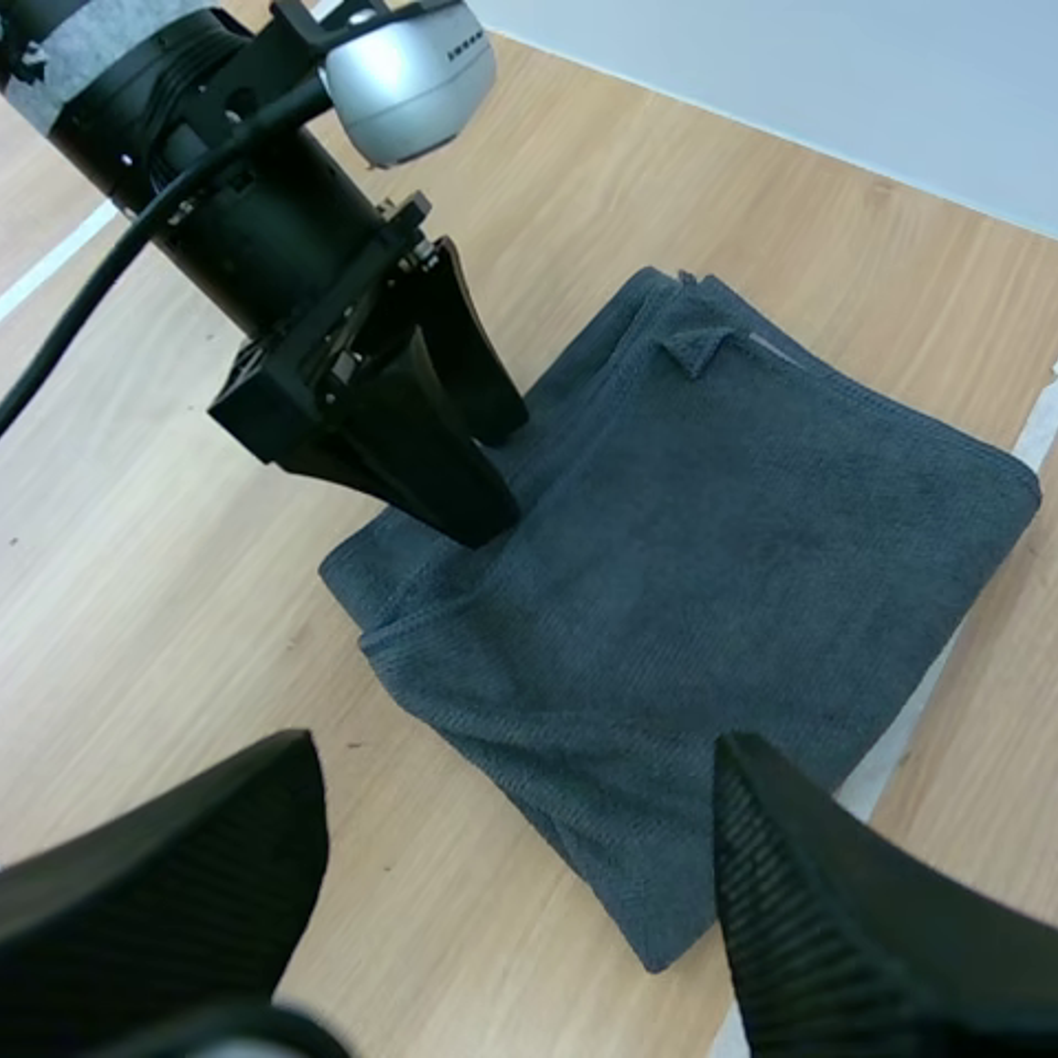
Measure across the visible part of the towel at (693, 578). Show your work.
True size ≈ 20.3 cm
Opposite edges: (488, 772), (884, 399)
Apparent size = √((884 - 488)² + (772 - 399)²) = 544 px
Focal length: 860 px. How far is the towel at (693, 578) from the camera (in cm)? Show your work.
Distance from the camera = focal length · true size / apparent size = 860 · 20.3 / 544 = 32.1 cm
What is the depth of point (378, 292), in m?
0.25
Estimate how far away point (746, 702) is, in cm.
28.8
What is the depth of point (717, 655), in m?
0.29
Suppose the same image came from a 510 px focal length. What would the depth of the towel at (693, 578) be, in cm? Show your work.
Distance from the camera = focal length · true size / apparent size = 510 · 20.3 / 544 = 19.0 cm
